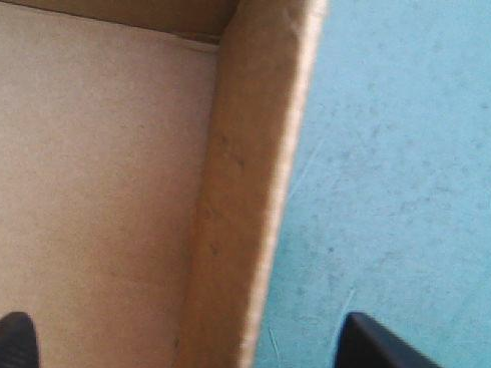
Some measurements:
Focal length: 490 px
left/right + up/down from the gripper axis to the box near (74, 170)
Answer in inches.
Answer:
1.6 left, then 0.9 up
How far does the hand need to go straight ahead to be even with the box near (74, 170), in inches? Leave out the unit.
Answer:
3.1
